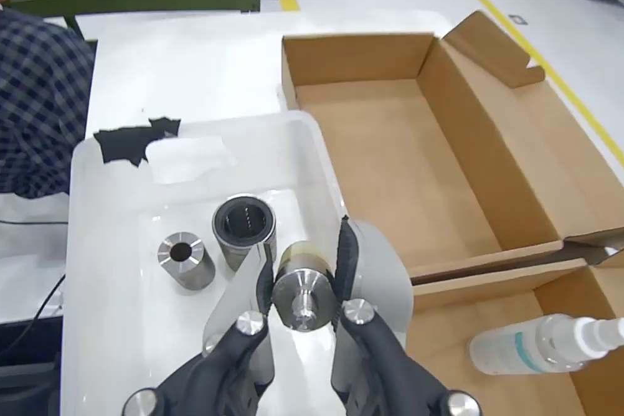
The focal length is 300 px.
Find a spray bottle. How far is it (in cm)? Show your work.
Location: (544, 343)
Opposite edges: (551, 314), (554, 373)
Span in the image = sqrt((554 - 551)**2 + (373 - 314)**2) = 59 px
Real span ~ 4.0 cm
Distance = focal length * real span / span in the image = 300 * 4.0 / 59 = 20.3 cm
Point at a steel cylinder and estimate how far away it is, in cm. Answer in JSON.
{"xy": [301, 294], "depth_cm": 10.8}
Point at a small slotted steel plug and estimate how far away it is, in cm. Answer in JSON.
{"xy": [185, 258], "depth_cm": 26.1}
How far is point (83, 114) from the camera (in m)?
0.427
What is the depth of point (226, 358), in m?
0.078
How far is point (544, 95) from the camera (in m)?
0.470
